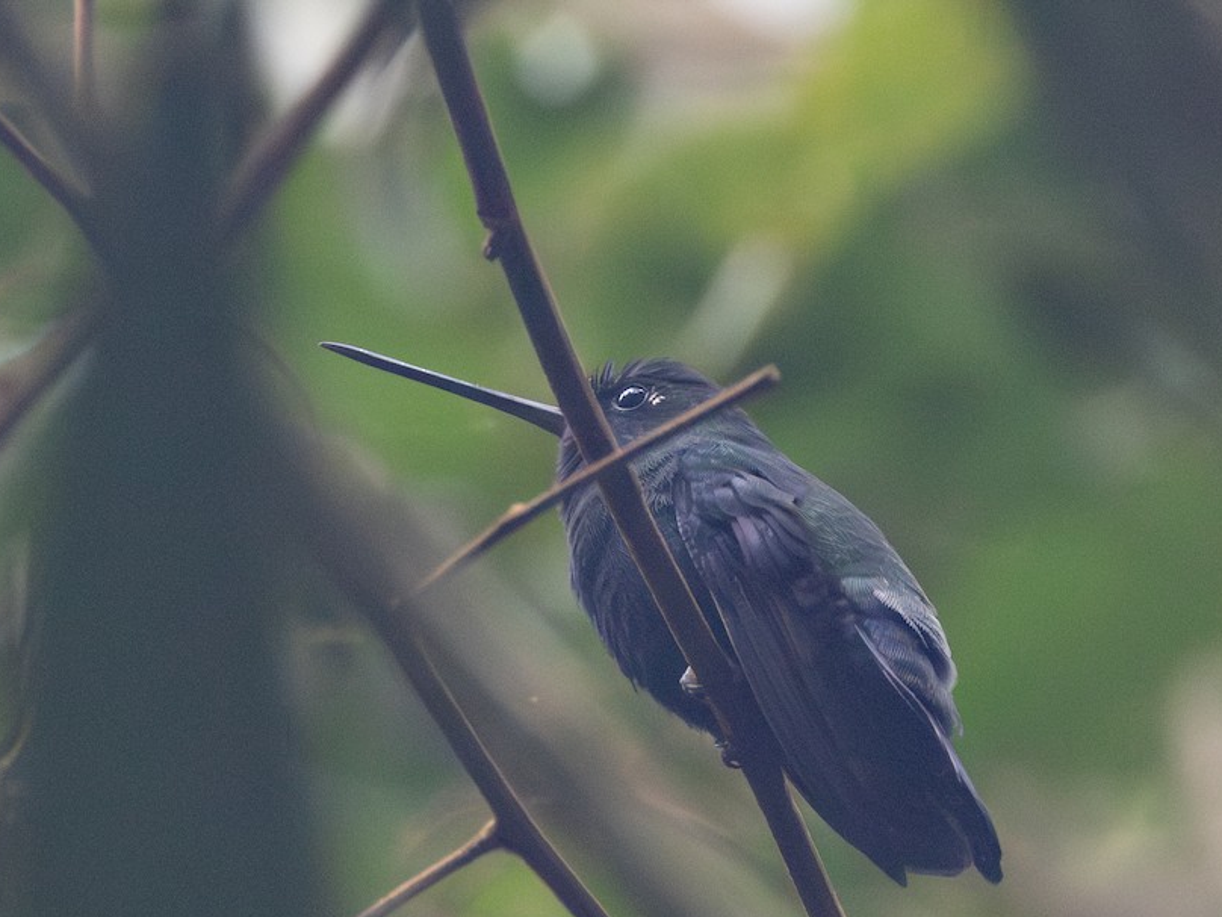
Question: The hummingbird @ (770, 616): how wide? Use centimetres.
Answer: 3.7 cm

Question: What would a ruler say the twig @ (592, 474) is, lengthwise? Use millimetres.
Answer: 50 mm

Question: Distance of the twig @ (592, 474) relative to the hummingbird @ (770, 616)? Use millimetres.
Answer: 53 mm

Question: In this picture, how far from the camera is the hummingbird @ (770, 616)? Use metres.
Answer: 0.357 m

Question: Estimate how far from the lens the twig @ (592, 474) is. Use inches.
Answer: 12.3 in

